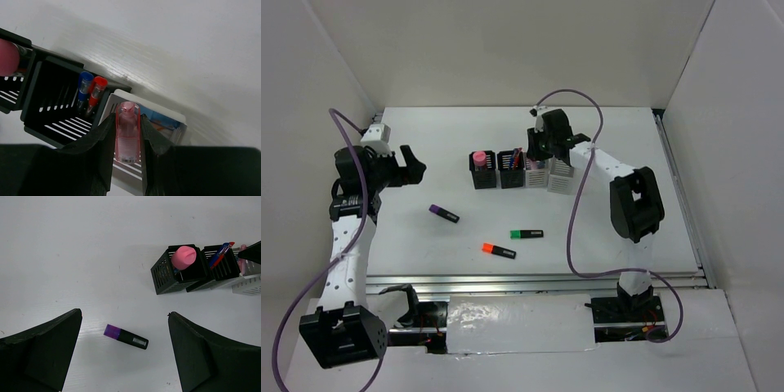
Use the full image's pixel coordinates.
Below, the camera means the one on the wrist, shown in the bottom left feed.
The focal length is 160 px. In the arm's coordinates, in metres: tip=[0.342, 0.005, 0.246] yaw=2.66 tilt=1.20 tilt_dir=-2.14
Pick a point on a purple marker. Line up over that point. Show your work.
Purple marker: at (125, 336)
Going straight down, the gripper lands at: (105, 332)
Gap right in the image ~ 0.045 m
Gap up in the image ~ -0.009 m
Image right, in the arm's axes = (cos(yaw), sin(yaw)) = (cos(2.66), sin(2.66)) = (-0.886, 0.463)
Image up, in the arm's axes = (-sin(yaw), cos(yaw)) = (-0.463, -0.886)
Move = gap right * image right + gap up * image up = 0.045 * (-0.886, 0.463) + (-0.009) * (-0.463, -0.886) = (-0.036, 0.029) m
Goal = tip + move = (0.342, 0.005) + (-0.036, 0.029) = (0.306, 0.034) m
Length of the move = sqrt((-0.036)**2 + 0.029**2) = 0.046 m
Lined up before the move (within 0.02 m)? 0.046 >= 0.02, so no
